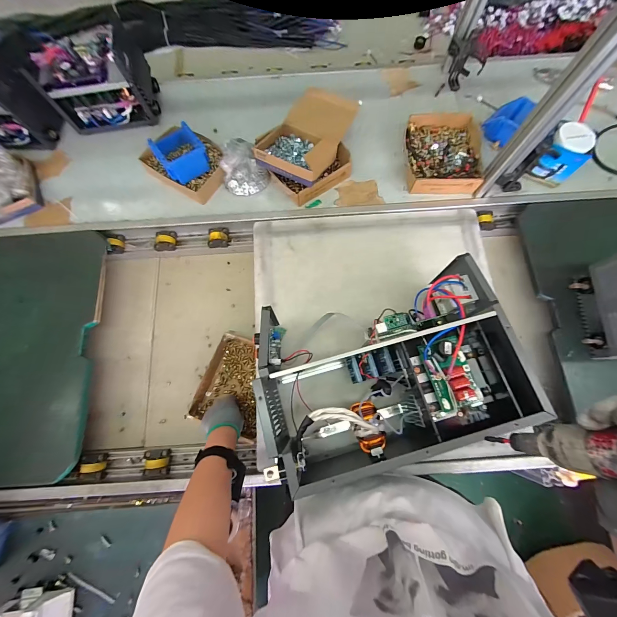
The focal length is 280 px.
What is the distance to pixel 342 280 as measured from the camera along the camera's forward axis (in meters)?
0.73

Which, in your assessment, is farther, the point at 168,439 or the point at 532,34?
the point at 532,34

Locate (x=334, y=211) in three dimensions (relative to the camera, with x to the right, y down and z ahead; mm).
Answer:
(72, -266, 769)

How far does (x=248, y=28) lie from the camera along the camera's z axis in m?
1.06

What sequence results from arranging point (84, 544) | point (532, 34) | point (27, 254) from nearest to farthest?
point (84, 544) → point (27, 254) → point (532, 34)

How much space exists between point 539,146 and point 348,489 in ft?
2.73

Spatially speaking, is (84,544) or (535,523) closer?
(84,544)

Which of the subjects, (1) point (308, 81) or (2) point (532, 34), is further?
(2) point (532, 34)

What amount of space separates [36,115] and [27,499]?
95.6 cm

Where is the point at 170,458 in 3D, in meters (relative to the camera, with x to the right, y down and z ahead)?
(-0.316, 0.344, 0.639)

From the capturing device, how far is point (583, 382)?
0.63 meters

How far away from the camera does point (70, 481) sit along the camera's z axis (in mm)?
600

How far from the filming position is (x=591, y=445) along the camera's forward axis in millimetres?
239

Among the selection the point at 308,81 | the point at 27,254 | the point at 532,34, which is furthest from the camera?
the point at 532,34

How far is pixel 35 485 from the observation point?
584 millimetres

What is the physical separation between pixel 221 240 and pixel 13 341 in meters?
0.54

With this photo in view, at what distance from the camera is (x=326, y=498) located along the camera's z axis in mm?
441

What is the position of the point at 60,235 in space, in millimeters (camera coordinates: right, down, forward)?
(-606, -179, 683)

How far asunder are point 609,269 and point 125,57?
123.4 cm

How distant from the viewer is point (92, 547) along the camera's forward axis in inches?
21.80

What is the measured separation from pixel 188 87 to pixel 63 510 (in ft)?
3.83

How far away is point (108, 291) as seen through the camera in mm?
739

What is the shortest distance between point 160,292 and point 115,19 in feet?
2.27
